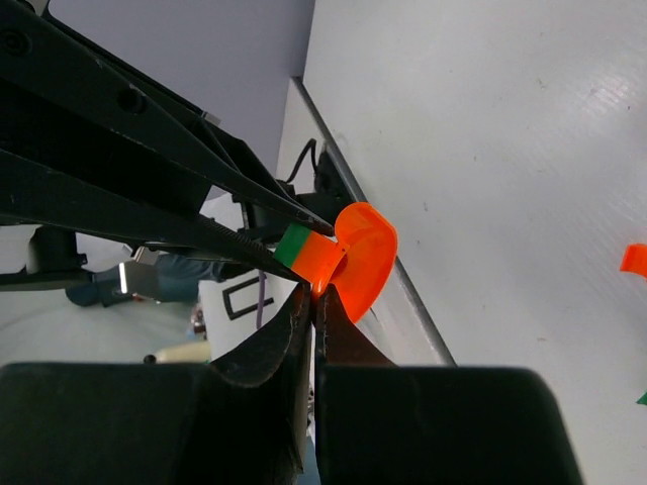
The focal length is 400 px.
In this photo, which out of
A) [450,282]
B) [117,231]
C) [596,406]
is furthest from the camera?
[450,282]

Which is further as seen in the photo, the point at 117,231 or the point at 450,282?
the point at 450,282

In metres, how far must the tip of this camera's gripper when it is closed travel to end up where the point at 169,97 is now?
0.101

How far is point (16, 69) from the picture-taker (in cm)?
11.6

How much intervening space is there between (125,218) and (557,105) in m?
0.258

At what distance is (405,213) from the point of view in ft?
1.428

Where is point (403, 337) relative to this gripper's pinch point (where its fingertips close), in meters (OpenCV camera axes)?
(0.090, 0.096, 0.316)

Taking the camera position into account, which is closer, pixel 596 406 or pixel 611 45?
pixel 611 45

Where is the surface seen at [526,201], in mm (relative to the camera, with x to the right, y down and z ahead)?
(140, -28, 285)

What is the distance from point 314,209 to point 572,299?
33.8cm

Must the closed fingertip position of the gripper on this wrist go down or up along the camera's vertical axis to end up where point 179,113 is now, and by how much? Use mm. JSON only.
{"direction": "up", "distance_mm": 72}

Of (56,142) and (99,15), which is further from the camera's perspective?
(99,15)

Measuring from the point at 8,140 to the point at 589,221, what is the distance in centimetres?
29.0

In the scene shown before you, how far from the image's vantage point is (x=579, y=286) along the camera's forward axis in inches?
10.00

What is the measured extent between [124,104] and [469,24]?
0.930 ft

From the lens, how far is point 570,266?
0.847ft

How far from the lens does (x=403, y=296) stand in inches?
17.81

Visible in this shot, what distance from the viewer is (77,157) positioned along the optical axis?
5.81 inches

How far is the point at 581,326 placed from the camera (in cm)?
25.6

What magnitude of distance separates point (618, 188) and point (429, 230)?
0.619ft

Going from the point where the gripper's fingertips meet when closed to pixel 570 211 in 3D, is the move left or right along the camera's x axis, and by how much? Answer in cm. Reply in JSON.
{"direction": "right", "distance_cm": 15.9}

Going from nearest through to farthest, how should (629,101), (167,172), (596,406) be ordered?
(167,172)
(629,101)
(596,406)

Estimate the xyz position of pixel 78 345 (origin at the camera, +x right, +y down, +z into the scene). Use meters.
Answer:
(-1.735, 0.717, 2.696)

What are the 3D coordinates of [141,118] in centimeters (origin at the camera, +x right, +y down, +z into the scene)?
(-6.4, -4.1, 13.2)

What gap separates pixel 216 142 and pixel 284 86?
620 millimetres

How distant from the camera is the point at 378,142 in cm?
47.1

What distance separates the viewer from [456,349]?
38.4 cm
